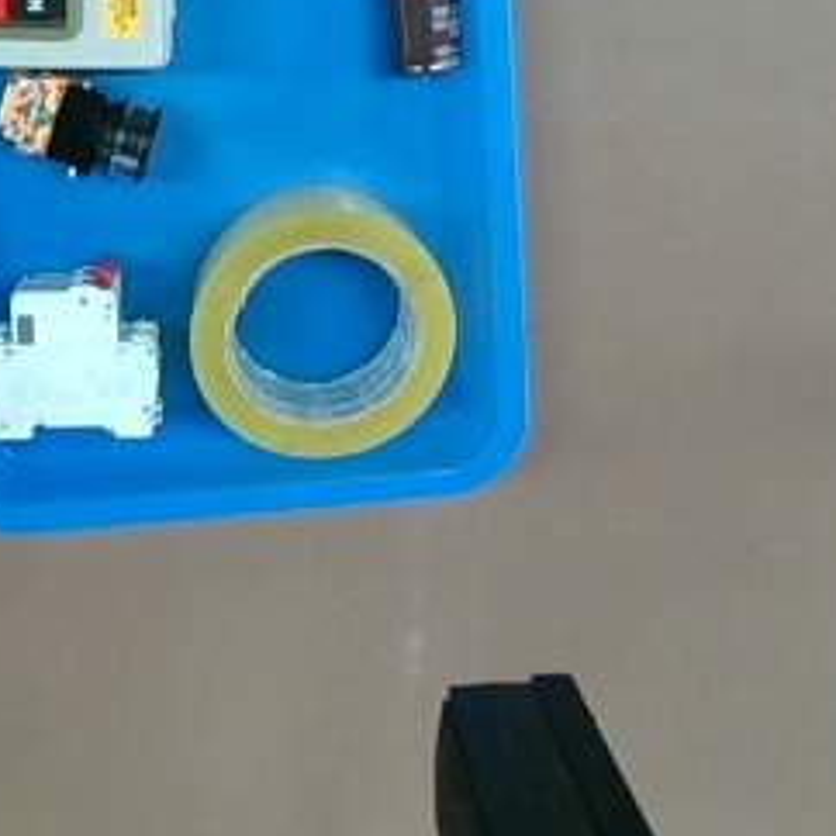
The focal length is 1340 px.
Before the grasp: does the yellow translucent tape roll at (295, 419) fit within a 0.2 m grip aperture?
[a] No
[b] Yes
[b]
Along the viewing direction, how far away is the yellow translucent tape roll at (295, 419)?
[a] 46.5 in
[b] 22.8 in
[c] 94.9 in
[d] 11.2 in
[b]
